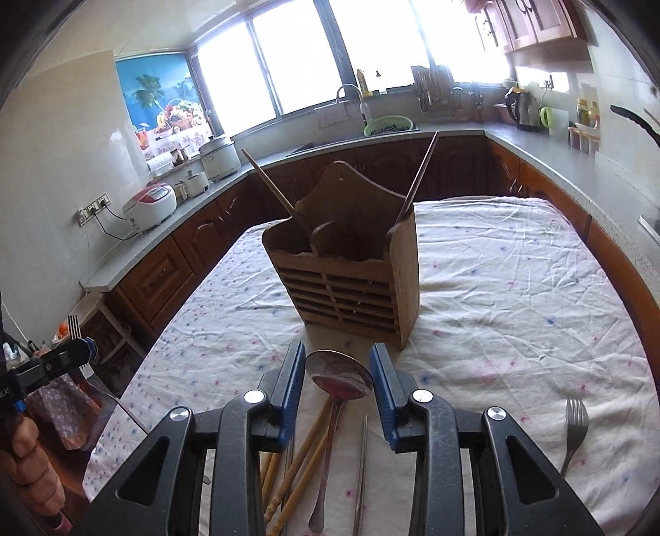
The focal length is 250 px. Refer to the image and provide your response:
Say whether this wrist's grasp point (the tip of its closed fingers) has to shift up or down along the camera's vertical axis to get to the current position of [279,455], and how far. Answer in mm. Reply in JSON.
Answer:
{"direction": "down", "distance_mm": 132}

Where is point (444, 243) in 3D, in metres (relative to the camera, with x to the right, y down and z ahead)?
(0.182, -0.065, 0.393)

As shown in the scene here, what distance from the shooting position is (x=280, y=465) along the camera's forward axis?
193 mm

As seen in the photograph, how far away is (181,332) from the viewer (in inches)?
15.67

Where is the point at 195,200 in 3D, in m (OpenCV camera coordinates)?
(-0.799, -0.472, 1.242)

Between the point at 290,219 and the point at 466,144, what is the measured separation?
1211mm

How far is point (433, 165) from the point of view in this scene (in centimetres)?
116.7

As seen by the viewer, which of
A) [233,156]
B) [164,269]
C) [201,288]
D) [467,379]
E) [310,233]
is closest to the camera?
[467,379]

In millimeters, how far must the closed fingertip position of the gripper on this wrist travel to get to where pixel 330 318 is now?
170

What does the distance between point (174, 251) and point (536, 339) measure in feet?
4.21

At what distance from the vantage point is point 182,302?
1062mm

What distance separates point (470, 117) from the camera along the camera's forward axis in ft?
3.91

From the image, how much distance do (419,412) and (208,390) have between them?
306mm

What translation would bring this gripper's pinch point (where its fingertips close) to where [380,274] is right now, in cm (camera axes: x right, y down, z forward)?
(3.6, -4.4, 8.1)

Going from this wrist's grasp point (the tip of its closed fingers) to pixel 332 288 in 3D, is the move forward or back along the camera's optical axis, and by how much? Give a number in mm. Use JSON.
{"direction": "forward", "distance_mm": 129}

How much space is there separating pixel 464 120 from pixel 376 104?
614mm

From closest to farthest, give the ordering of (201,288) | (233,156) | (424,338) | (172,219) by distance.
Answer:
1. (424,338)
2. (201,288)
3. (172,219)
4. (233,156)

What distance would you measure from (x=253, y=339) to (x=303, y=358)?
0.820ft

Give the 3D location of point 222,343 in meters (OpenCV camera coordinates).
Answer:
(-0.169, 0.091, 0.348)

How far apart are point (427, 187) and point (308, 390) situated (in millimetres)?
1305

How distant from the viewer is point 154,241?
906 mm

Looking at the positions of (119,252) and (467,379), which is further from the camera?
(119,252)

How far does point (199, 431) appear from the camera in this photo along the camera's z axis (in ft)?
0.21

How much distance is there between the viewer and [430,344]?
0.26 metres

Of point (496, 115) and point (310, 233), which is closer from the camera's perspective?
point (310, 233)

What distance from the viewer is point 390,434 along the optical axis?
0.232 ft
